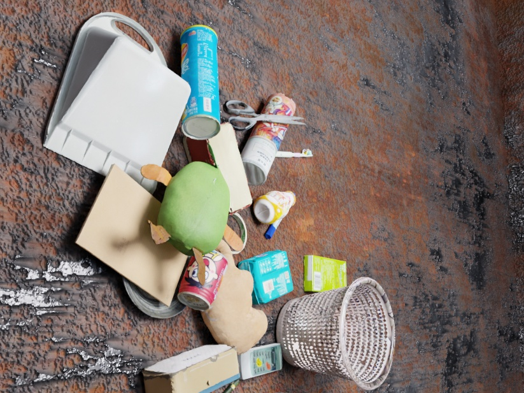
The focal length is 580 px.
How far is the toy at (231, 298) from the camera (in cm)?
110.0
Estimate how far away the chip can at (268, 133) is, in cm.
124.1
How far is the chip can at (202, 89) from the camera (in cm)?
106.3
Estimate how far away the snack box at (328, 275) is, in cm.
141.0
